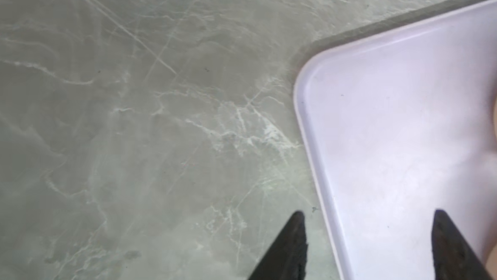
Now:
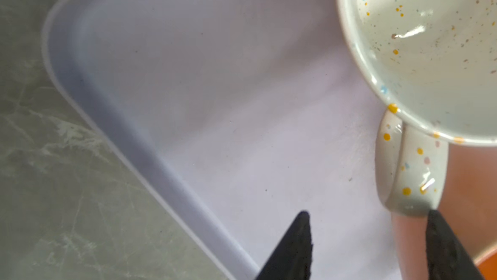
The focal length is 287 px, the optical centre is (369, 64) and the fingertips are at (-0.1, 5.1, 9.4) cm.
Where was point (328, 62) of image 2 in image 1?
[465, 144]
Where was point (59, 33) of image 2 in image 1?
[308, 70]
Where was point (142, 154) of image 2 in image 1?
[318, 167]
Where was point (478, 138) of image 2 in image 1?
out of view
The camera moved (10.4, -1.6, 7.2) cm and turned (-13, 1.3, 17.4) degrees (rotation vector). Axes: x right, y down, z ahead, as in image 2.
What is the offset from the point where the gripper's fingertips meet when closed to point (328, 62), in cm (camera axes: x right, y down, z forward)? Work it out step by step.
In image 1: (465, 144)
Lens distortion: small
Corrected for the turn = (465, 144) rotated by (13, -1.3, -17.4) degrees = (465, 48)
Disparity in x = 465 - 328 = 137 px
Pixels from centre = 465 - 369 = 96 px
Depth = (focal length * move right - pixels from centre * move ahead) / disparity = (287 * 10.4 - 96 * 7.2) / 137 = (2984.8 - 691.2) / 137 = 2293.6 / 137 = 16.7 cm
Right of the camera = (x - centre x) * depth / focal length = (328 - 369) * 16.7 / 287 = -2.4 cm
Down from the camera = (y - centre y) * depth / focal length = (62 - 64) * 16.7 / 287 = -0.1 cm
From the fingertips = (right, down, depth) - fingertips = (-2.4, -0.1, 16.7) - (-0.1, 5.1, 9.4) = (-2.3, -5.2, 7.3) cm
Between the fingers? no
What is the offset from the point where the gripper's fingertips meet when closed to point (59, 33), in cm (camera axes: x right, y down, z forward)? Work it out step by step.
In image 1: (308, 70)
Lens distortion: small
Corrected for the turn = (308, 70) rotated by (13, -1.3, -17.4) degrees = (295, 24)
Disparity in x = 295 - 59 = 236 px
Pixels from centre = 295 - 369 = -74 px
Depth = (focal length * move right - pixels from centre * move ahead) / disparity = (287 * 10.4 - (-74) * 7.2) / 236 = (2984.8 - (-532.8)) / 236 = 3517.6 / 236 = 14.9 cm
Right of the camera = (x - centre x) * depth / focal length = (59 - 369) * 14.9 / 287 = -16.1 cm
Down from the camera = (y - centre y) * depth / focal length = (33 - 64) * 14.9 / 287 = -1.6 cm
From the fingertips = (right, down, depth) - fingertips = (-16.1, -1.6, 14.9) - (-0.1, 5.1, 9.4) = (-16.0, -6.7, 5.5) cm
Between the fingers? no
